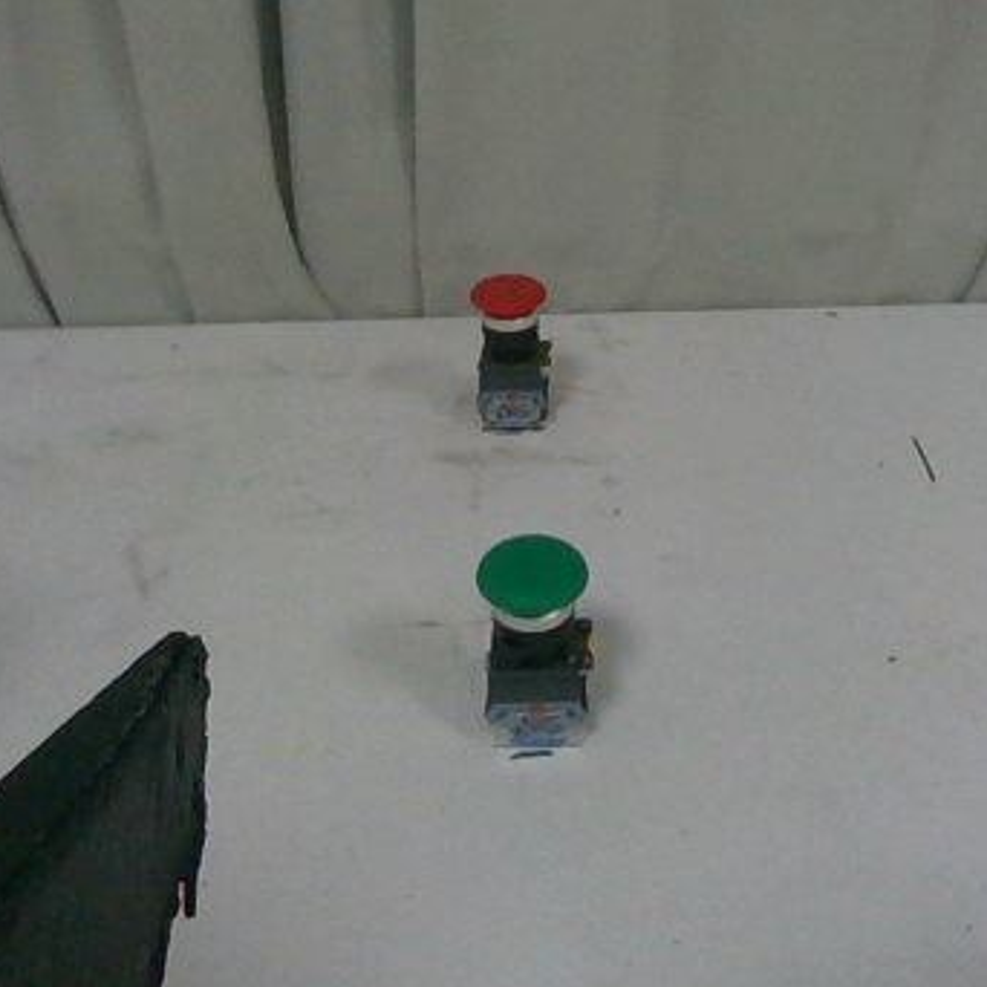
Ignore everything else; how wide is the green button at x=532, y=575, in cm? 3.6 cm
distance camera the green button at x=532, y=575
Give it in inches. 15.1 in
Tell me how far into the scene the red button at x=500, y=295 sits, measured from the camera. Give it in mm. 573 mm
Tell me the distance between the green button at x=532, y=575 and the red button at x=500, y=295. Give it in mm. 219 mm
